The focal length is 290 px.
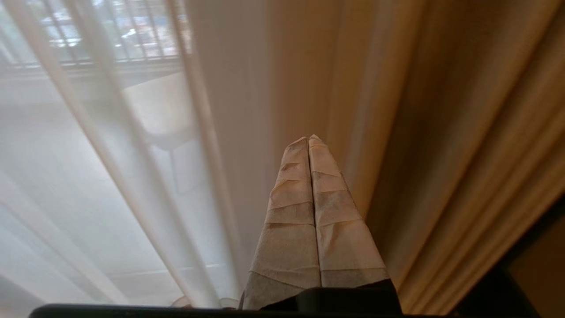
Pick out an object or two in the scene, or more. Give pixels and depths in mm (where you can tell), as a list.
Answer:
- heavy drape [419,133]
- sheer [111,168]: 619 mm

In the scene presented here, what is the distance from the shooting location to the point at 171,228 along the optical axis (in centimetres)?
78.3

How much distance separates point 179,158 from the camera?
626mm

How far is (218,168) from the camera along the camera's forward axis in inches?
25.70

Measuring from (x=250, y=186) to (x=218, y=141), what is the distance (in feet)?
0.492

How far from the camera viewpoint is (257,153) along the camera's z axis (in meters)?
0.627

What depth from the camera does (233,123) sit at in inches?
22.57

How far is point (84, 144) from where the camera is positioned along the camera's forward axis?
57.5cm

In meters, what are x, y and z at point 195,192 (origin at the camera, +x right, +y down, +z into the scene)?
(-0.219, 0.080, 0.701)

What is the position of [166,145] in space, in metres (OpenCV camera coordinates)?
(-0.251, -0.030, 0.602)

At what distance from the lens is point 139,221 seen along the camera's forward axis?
74.2cm

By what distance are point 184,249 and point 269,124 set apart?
20.65 inches

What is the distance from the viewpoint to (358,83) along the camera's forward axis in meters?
0.499
